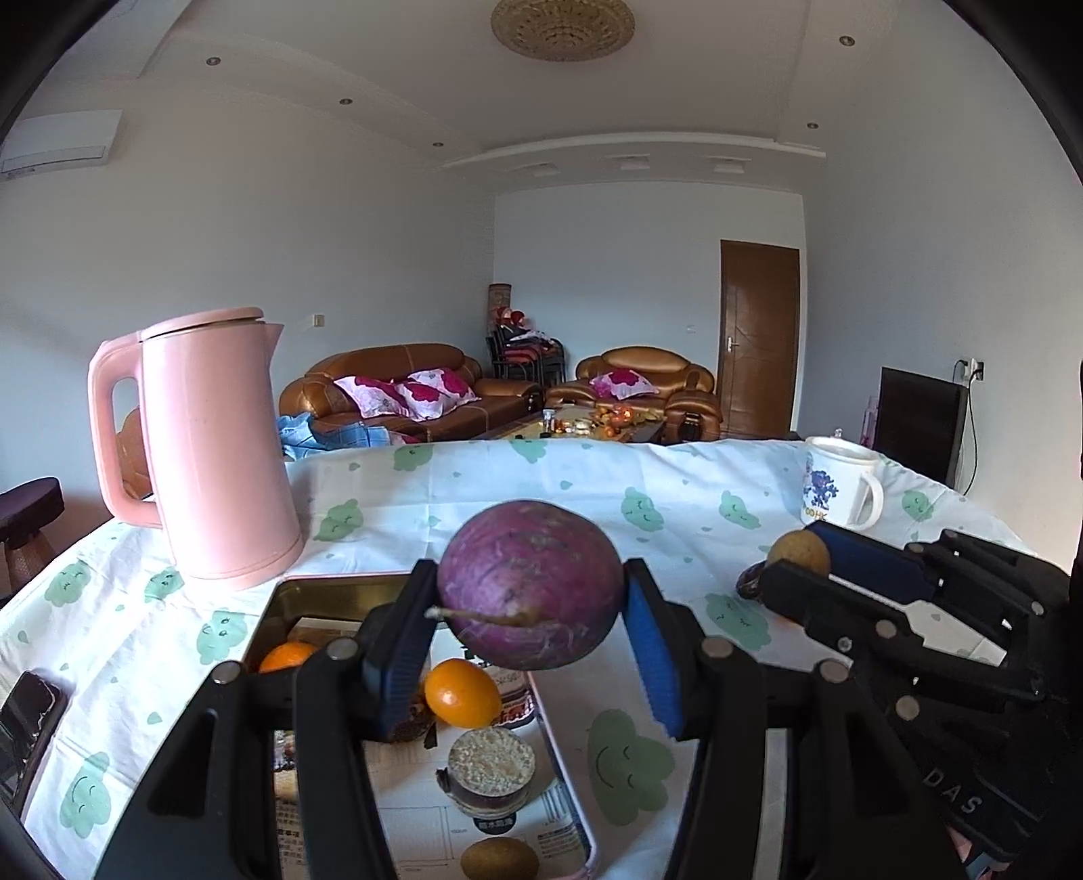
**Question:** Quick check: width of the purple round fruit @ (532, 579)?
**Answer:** Roughly 0.047 meters.

